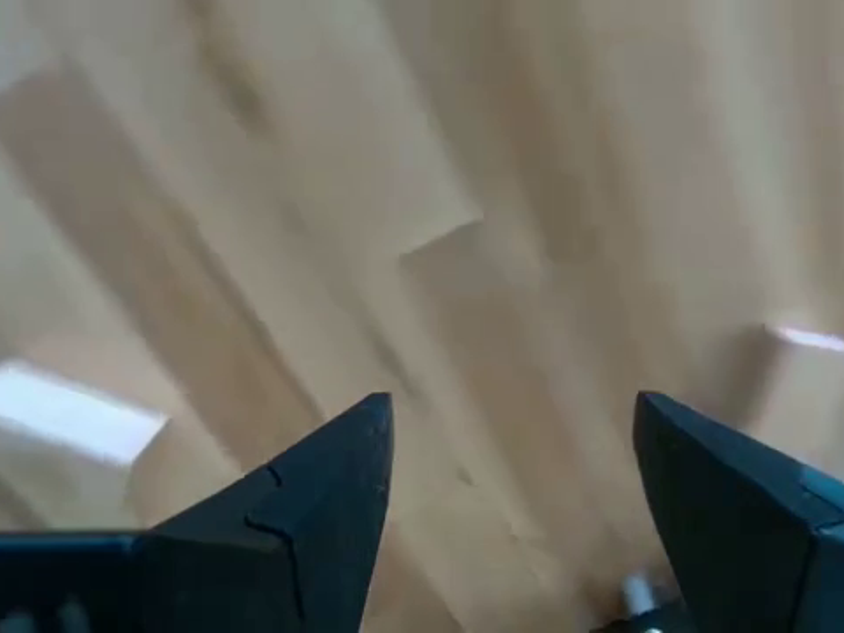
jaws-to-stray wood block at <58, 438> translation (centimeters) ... 16 left, then 6 down, then 8 forward
